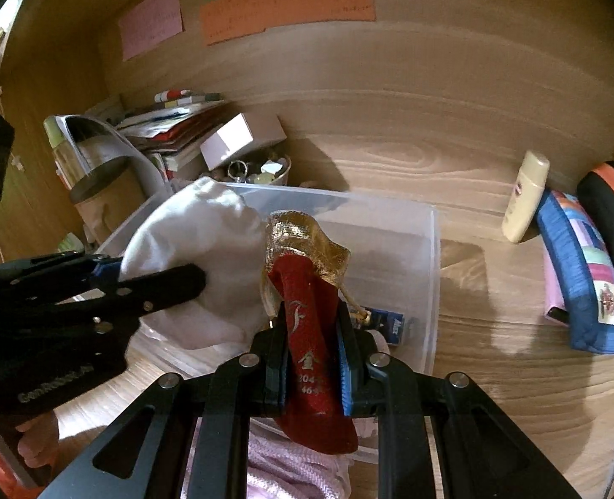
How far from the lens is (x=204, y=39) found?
8.91 inches

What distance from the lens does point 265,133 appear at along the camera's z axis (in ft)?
0.835

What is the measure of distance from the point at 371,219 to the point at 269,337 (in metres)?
0.131

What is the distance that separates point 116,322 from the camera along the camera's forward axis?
0.252 ft

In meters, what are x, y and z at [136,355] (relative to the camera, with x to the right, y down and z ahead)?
(-0.154, 0.096, 0.184)

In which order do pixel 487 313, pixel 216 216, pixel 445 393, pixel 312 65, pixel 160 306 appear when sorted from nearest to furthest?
pixel 445 393, pixel 160 306, pixel 216 216, pixel 487 313, pixel 312 65

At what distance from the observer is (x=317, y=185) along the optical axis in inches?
12.74

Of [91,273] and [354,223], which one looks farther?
[354,223]

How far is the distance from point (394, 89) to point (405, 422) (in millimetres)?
272

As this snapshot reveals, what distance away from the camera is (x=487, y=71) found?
161 mm

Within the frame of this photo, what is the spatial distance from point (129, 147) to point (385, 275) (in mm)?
286

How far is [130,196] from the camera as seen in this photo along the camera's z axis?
0.243 m

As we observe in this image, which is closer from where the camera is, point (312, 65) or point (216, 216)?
point (216, 216)

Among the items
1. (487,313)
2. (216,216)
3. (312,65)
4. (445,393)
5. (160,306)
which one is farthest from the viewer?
(312,65)

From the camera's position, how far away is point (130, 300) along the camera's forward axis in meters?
0.090

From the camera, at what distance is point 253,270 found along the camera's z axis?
0.470 ft

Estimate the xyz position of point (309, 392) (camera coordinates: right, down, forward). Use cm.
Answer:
(0.1, 4.4, 7.2)

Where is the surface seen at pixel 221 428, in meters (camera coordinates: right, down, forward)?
(-0.021, 0.043, 0.049)

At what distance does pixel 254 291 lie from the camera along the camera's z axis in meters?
0.145

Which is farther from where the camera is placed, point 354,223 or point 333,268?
point 354,223

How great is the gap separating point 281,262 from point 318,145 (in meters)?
0.225

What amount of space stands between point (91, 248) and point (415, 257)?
432mm

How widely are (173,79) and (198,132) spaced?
13.1 cm
